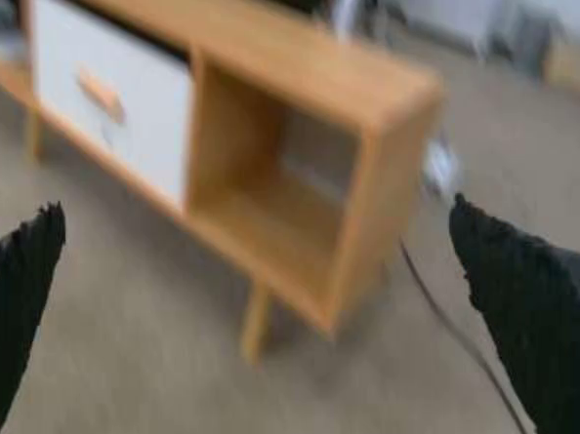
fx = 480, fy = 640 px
Guess how far the point at 169,37 is from the lens. Give it in cm.
77.3

Give me the range from the camera to the point at 563,35. Give it in cm.
305.5

For this image, determine the depth of the point at 187,381. Give it in cm.
77.2

Give the depth of the point at 60,18 relative to the camera. Give it in cm.
89.1

